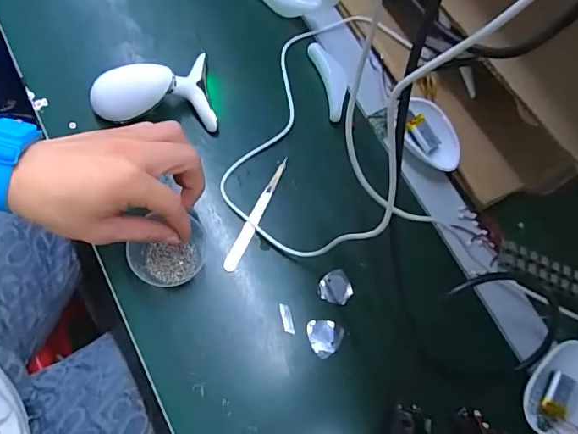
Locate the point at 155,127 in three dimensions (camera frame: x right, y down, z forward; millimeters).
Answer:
(-102, -68, 351)

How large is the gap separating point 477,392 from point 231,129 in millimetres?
336

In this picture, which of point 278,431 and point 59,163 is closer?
point 59,163

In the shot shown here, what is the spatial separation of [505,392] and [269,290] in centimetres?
22.1

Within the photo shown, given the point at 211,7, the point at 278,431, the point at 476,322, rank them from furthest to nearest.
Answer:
the point at 211,7 > the point at 476,322 > the point at 278,431

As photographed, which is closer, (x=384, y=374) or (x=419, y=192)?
(x=384, y=374)

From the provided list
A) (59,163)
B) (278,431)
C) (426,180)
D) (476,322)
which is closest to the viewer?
(59,163)

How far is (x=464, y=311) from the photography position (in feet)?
1.438

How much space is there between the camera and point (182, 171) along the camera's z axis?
352 mm

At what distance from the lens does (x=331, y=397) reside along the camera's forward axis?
16.03 inches

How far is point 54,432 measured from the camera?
0.473 m

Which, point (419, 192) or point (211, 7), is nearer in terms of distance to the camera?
point (419, 192)

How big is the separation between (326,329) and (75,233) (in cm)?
22.7

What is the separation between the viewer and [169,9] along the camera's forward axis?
53.1 cm

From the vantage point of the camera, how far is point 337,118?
1.592 ft

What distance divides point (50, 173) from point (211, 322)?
0.606 feet

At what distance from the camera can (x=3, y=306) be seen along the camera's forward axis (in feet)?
1.731

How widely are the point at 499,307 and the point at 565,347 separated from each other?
0.060m

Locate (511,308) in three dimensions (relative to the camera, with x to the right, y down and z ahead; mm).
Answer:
(201, 83, 443)

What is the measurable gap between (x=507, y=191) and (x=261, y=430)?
33.1 centimetres

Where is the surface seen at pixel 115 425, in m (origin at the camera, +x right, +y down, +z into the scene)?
(-0.187, 0.224, 0.497)

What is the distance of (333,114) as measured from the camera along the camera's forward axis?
0.486m

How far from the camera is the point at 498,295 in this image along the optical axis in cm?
44.4
